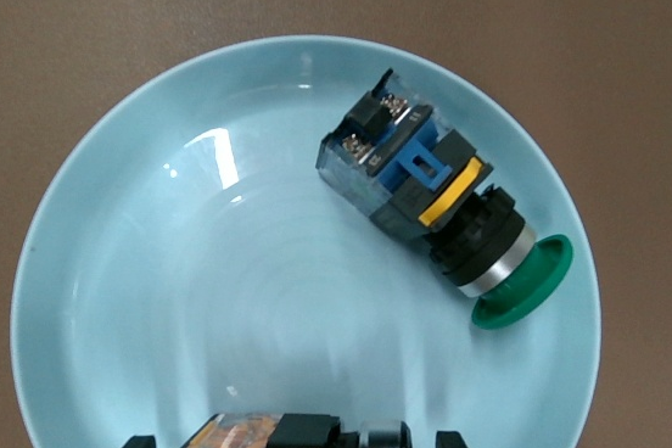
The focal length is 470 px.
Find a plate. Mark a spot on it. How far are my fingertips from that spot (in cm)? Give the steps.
Where the fingertips would meet: pixel (299, 444), depth ≈ 16.4 cm
Plate: pixel (199, 279), depth ≈ 16.3 cm
Ahead = object depth − fingertip depth = 16.3 − 16.4 = -0.1 cm
Right of the fingertips ≈ -3.4 cm
Down from the fingertips ≈ -5.8 cm
Distance = √(ahead² + right² + down²) = √((-0.1)² + (-3.4)² + (-5.8)²) = 6.7 cm
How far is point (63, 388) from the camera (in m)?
0.153
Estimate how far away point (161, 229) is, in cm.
16.1
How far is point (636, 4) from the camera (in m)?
0.171
